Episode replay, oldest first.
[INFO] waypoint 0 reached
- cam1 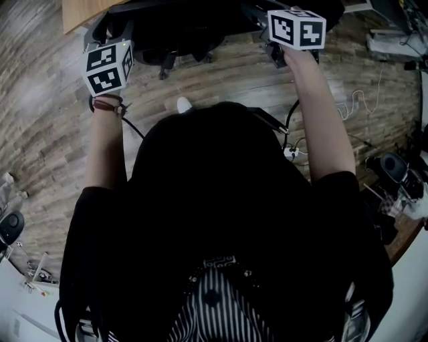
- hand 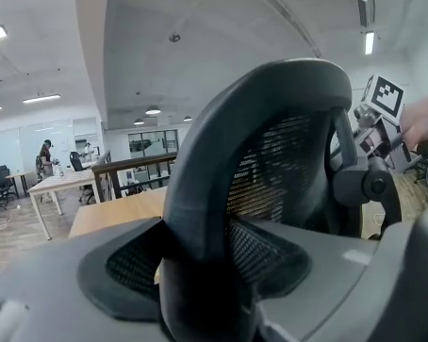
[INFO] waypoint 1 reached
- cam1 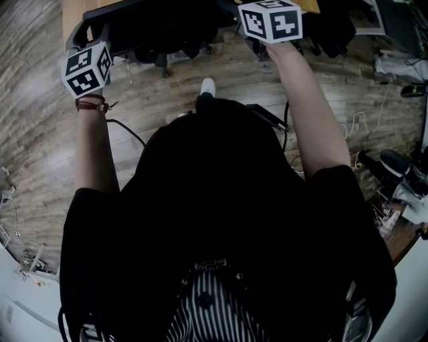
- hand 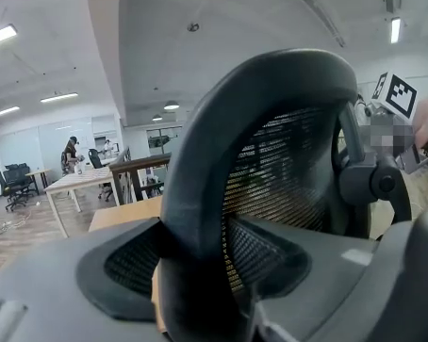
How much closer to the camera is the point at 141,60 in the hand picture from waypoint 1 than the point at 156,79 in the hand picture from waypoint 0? 1.17m
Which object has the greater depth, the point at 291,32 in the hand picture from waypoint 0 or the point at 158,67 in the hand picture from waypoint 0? the point at 158,67 in the hand picture from waypoint 0
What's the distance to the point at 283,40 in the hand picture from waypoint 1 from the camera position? 2.86m
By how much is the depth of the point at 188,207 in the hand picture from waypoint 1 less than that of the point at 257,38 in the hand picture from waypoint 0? 2.59m
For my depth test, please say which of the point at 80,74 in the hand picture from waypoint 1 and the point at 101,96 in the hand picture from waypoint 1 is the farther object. the point at 101,96 in the hand picture from waypoint 1
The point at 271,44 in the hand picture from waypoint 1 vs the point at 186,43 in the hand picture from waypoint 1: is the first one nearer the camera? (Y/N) N
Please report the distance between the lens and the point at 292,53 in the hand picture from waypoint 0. 3.40m
